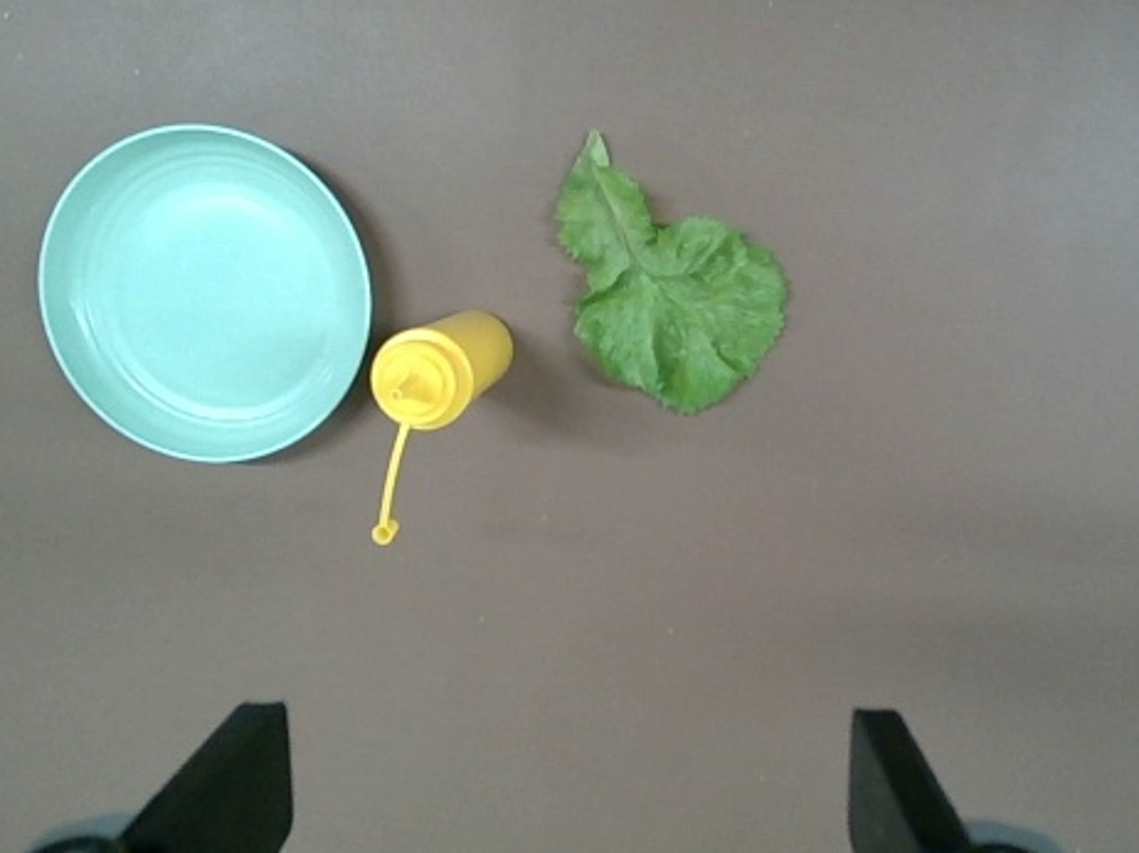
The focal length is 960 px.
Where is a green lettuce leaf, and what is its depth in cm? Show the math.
Location: (681, 304)
Edge pixels: (560, 225), (760, 361)
Size in pixels = √((760 − 560)² + (361 − 225)²) = 242 px
Real size ≈ 14.3 cm
Distance = focal length × real size ÷ size in pixels = 960 × 14.3 ÷ 242 = 56.7 cm
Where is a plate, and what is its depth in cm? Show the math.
Location: (205, 292)
Edge pixels: (82, 171), (326, 415)
Size in pixels = √((326 − 82)² + (415 − 171)²) = 345 px
Real size ≈ 19.8 cm
Distance = focal length × real size ÷ size in pixels = 960 × 19.8 ÷ 345 = 55.1 cm
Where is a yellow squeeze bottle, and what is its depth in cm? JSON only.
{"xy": [442, 366], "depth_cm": 43.3}
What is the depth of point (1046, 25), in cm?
53.9
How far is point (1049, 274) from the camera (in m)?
0.562
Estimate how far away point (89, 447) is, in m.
0.602
